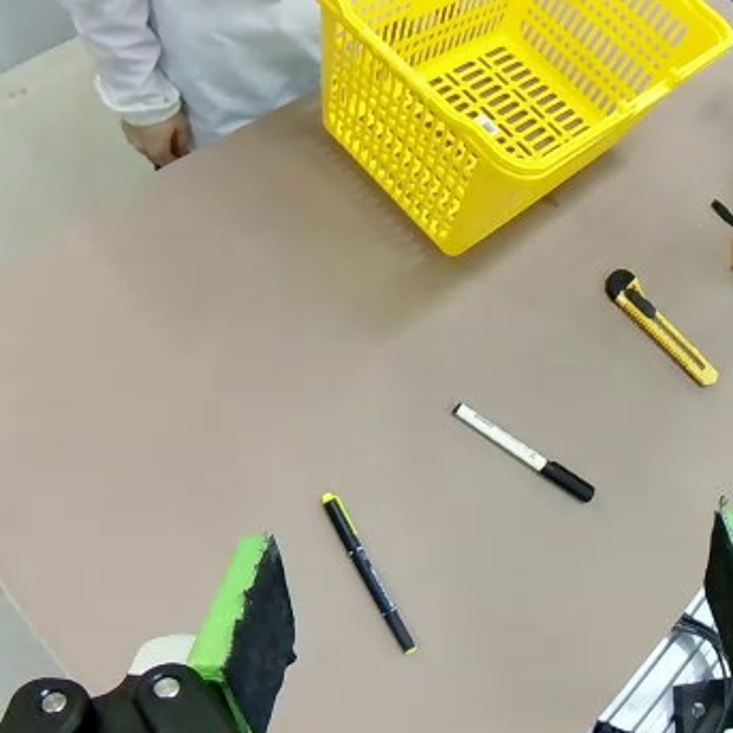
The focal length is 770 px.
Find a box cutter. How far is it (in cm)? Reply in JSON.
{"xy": [663, 328], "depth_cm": 72.9}
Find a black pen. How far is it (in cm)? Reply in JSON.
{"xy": [366, 571], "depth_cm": 54.8}
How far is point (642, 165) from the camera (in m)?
0.84
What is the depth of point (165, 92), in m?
0.83
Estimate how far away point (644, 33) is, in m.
0.75
